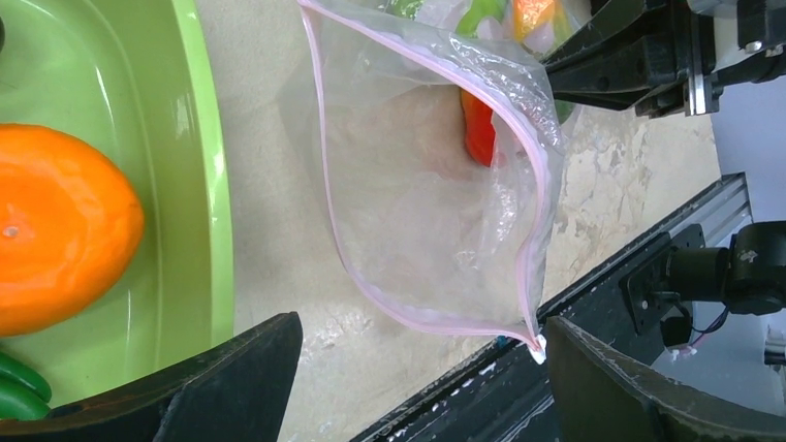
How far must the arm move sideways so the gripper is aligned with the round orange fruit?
13.1 cm left
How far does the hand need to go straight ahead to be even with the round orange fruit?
approx. 3.9 cm
